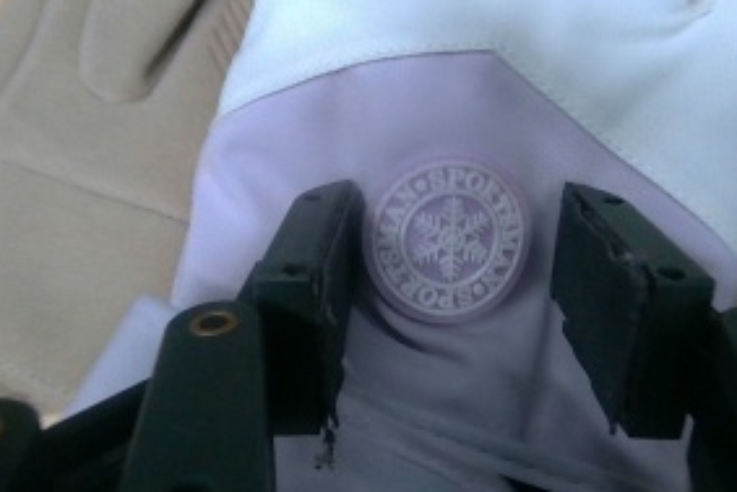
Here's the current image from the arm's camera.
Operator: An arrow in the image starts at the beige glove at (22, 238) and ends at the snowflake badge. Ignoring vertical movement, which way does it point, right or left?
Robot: Right.
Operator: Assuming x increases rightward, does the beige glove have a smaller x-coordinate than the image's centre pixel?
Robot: Yes.
